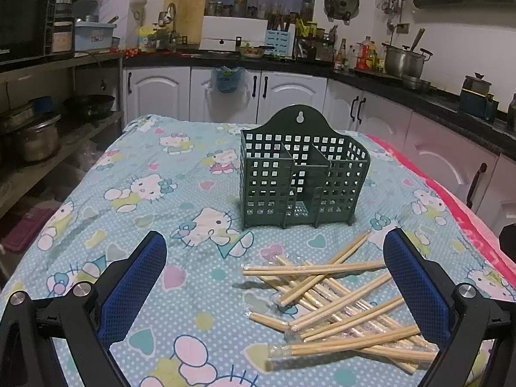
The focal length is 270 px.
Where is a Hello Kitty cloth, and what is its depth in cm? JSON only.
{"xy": [190, 354], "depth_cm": 17.7}
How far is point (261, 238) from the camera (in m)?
0.34
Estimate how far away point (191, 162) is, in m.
0.53
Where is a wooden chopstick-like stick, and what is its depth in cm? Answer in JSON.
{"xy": [372, 265], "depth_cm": 30.0}
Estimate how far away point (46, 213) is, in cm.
62.5
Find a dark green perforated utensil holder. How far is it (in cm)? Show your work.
Pixel: (303, 173)
Edge pixels: (303, 104), (306, 224)
Span in the image = sqrt((306 - 303)^2 + (224 - 104)^2) = 120 px
Physical span ≈ 17.4 cm
Depth = focal length * physical span / span in the image = 270 * 17.4 / 120 = 39.1 cm
